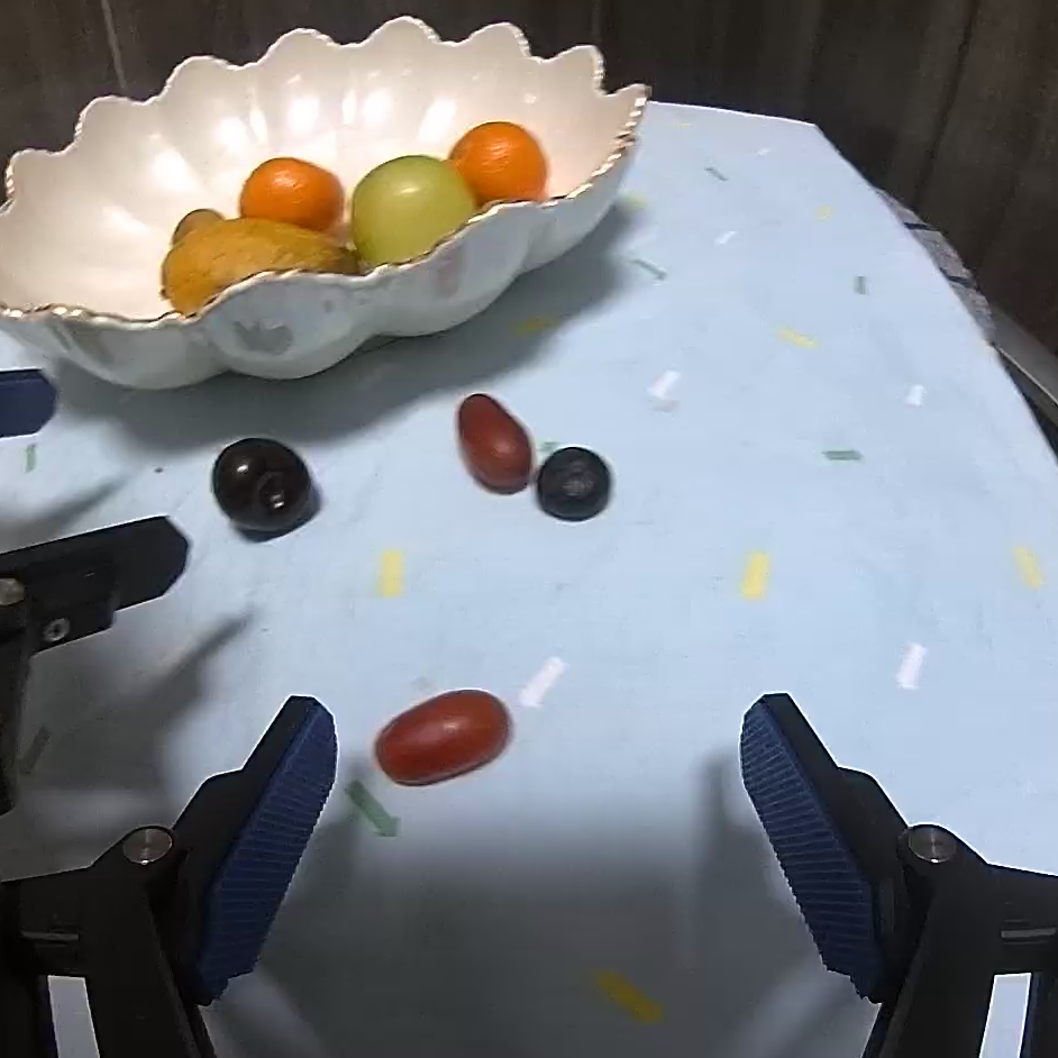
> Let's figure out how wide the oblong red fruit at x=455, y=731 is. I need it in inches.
~0.7in
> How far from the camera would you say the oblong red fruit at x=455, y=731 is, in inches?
~5.6in
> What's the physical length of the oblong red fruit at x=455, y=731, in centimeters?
~3.1cm
